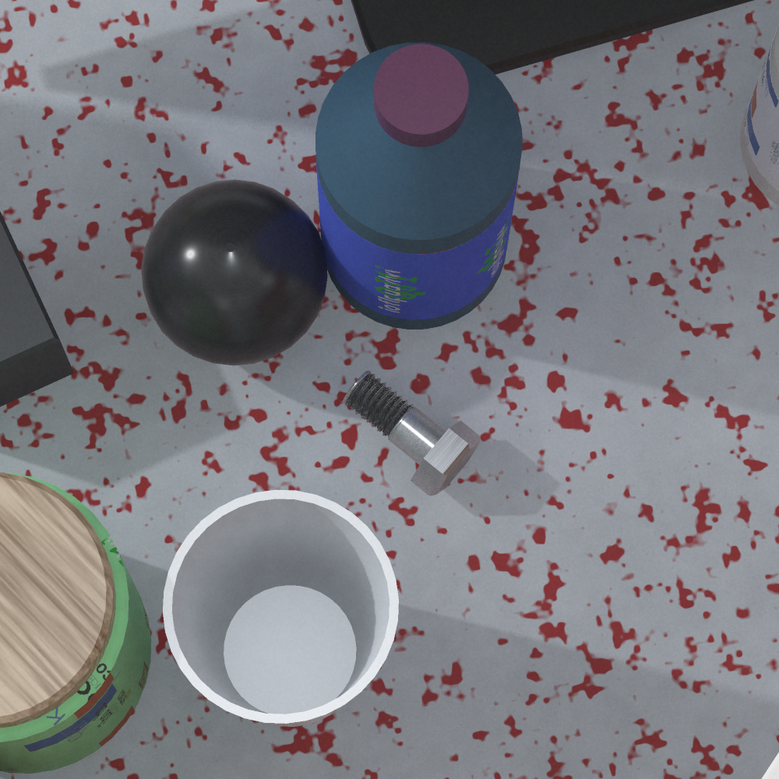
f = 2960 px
Taking depth into account, the bottle seen at <417, 183> and the spot at <13, 259> are 166 mm apart.
The scene depth at the bolt seen at <414, 433> is 1061 mm.
The depth of the ball seen at <234, 273> is 1027 mm.
The estimated distance from the bolt seen at <414, 433> to the spot at <49, 615> is 178 mm.
Relative to the camera, the cup seen at <280, 607> sits at a depth of 1063 mm.
